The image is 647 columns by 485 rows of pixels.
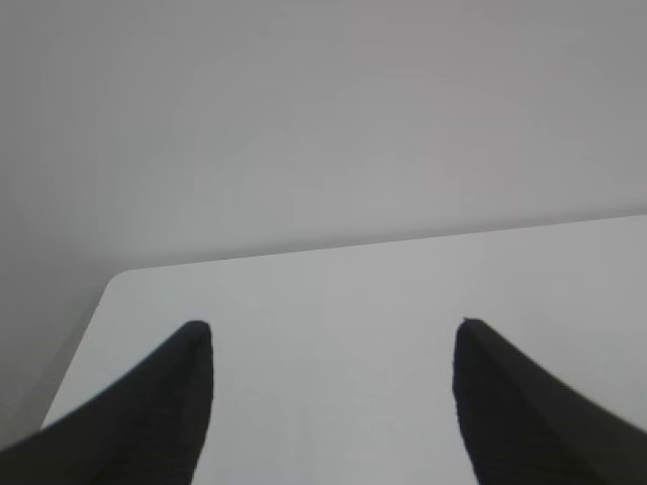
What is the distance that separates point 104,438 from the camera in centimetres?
7.3

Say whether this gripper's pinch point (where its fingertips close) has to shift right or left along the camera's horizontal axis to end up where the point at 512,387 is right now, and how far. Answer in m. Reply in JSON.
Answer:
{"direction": "right", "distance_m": 0.030}

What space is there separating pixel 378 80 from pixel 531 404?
1.788 ft

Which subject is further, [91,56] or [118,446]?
[91,56]

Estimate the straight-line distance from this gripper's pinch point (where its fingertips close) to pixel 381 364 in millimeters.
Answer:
430

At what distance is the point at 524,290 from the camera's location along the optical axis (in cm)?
61.1

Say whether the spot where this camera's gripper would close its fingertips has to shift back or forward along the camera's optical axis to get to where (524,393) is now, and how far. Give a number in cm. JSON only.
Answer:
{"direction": "back", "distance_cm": 3.6}

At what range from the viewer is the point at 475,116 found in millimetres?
628

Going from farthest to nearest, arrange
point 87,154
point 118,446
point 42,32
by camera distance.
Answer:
point 87,154
point 42,32
point 118,446

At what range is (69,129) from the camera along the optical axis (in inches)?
23.28

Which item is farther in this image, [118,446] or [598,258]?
[598,258]

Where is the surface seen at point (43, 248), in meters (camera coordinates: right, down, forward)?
(-0.383, 0.030, 0.687)

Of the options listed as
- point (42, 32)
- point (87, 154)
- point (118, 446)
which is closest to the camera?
point (118, 446)

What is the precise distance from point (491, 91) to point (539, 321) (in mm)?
278

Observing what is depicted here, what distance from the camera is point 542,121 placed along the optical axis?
64.1 centimetres

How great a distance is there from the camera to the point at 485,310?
58.8 centimetres

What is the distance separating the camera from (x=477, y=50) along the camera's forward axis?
576mm

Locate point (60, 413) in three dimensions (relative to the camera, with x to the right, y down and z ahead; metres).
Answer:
(-0.267, 0.191, 0.510)

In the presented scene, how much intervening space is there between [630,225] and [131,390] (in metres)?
0.782

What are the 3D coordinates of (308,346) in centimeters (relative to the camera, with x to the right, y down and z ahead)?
(-1.7, 13.5, 56.1)

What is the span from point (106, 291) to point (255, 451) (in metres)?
0.341

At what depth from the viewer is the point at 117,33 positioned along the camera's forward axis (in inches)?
20.94

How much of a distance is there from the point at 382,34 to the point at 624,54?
0.293 m

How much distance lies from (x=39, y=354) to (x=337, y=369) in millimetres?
524

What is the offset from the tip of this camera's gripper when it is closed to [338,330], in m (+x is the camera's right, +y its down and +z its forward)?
(0.014, 0.087, 0.459)

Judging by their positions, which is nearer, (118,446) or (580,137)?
(118,446)

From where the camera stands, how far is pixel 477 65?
58.7 centimetres
